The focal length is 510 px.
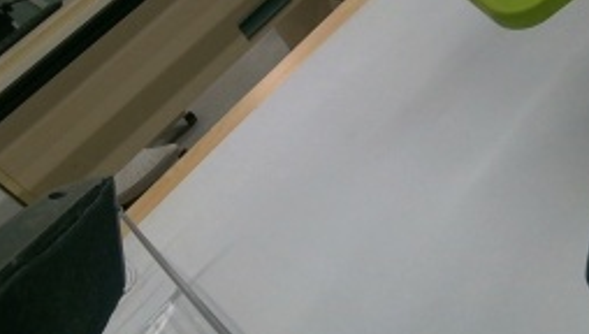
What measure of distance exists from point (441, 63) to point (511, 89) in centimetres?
7.5

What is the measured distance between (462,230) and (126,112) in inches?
54.39

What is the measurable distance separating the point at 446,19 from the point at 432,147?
0.159 metres

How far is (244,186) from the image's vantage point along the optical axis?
0.412m

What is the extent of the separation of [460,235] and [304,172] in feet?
0.480

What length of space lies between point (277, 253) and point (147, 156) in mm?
1791

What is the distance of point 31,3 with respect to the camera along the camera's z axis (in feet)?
6.153

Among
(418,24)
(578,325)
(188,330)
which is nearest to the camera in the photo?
(578,325)

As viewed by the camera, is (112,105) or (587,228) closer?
(587,228)

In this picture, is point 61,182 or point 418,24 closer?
point 418,24

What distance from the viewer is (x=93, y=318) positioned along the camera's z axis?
3.26 inches

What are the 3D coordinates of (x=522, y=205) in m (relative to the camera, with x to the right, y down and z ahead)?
(0.114, 0.019, 0.249)

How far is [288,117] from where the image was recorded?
0.458 metres

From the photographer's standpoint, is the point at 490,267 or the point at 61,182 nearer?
the point at 490,267

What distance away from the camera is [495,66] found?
1.123ft

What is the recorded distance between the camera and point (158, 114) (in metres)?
1.550

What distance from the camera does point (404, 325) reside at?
238 millimetres

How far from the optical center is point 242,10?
1605mm

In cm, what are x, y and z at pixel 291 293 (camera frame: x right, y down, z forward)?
(-0.2, 7.4, 29.6)

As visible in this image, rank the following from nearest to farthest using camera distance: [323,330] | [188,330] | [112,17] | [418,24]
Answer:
[323,330]
[188,330]
[418,24]
[112,17]

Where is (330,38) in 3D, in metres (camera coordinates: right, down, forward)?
(0.038, -0.135, 0.528)

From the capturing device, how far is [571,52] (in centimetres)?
30.9

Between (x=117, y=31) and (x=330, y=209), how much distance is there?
127.4 centimetres
